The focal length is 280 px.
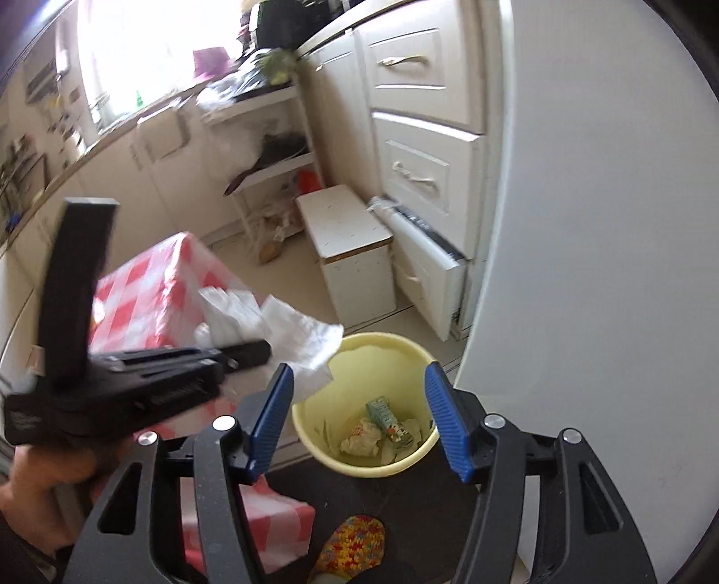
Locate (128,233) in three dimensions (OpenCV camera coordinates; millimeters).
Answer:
(-1110, -326, 955)

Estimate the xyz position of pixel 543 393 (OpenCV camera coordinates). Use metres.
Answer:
(0.142, 0.071, 0.171)

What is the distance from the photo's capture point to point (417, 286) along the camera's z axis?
61.6 centimetres

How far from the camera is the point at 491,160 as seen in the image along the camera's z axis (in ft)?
1.06

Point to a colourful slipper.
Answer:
[351,544]

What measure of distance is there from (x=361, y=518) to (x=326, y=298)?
2.071 ft

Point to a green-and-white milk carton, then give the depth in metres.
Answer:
(387,416), 0.516 metres

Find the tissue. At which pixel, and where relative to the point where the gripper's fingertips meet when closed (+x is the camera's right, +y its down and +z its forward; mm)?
[297,337], offset (-45, -11, 63)

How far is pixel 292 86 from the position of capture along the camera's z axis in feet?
2.34

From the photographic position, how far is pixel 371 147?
60.1 cm

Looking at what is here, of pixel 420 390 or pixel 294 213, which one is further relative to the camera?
pixel 294 213

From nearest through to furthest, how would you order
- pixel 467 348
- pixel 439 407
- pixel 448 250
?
pixel 439 407 < pixel 467 348 < pixel 448 250

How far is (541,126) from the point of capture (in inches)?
3.91

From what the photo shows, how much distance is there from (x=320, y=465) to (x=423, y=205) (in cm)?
57.7

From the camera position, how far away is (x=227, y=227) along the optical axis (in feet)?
3.87

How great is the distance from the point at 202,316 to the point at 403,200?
0.46 metres

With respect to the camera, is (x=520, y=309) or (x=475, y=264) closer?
(x=520, y=309)

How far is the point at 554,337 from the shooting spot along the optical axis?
0.15 m

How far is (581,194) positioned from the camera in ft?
0.32
